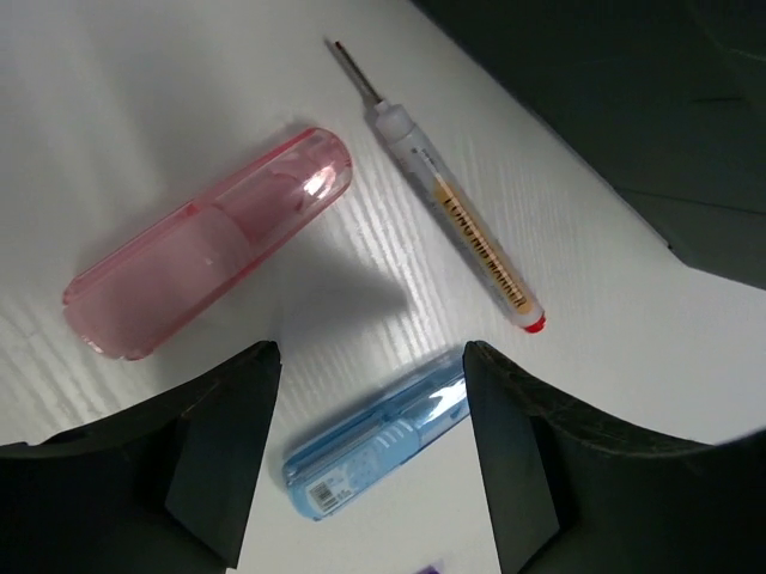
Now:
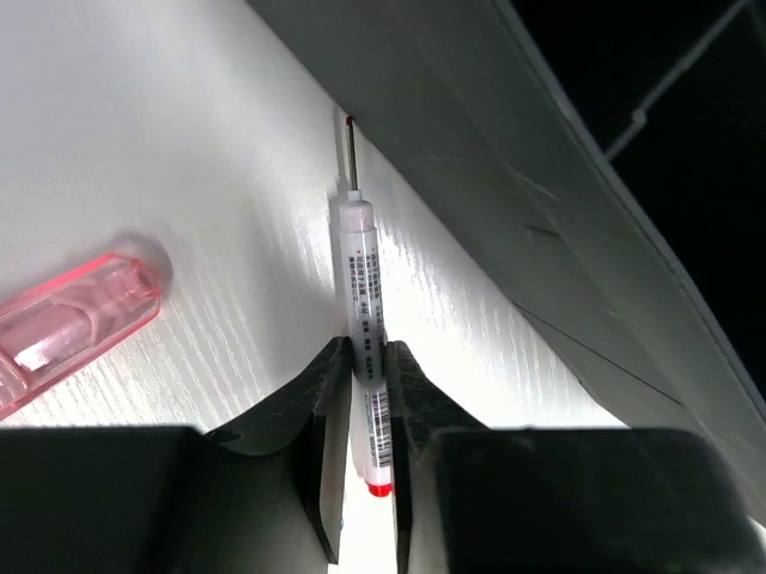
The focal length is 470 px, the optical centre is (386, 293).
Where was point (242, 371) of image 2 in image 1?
[406, 242]
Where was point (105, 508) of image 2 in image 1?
on the gripper
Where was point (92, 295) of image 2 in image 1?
[304, 167]
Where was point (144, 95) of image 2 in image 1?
out of view
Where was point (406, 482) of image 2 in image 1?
on the gripper
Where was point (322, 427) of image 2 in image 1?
on the gripper
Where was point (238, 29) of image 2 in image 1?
out of view
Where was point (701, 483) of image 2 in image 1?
on the gripper
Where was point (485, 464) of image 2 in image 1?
on the gripper
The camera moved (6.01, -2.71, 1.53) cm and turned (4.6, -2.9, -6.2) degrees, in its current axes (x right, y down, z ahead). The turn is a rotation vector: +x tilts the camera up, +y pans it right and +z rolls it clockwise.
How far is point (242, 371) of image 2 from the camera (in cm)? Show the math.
In image 1: (406, 242)
Lens distortion: small
Without the rotation = (406, 242) rotated by (-4.6, 2.9, 6.2) degrees = (433, 283)
Shift in x = 433 - 242 = 191 px
Pixels from centre = 433 - 386 = 47 px
Depth = (focal length × move right - pixels from centre × move ahead) / shift = (470 × 6.01 - 47 × 1.53) / 191 = (2824.7 - 71.91) / 191 = 2752.79 / 191 = 14.4 cm
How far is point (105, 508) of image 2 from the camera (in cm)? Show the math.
In image 1: it moves with the camera, so can't triangulate
Estimated depth ≈ 3.0 cm
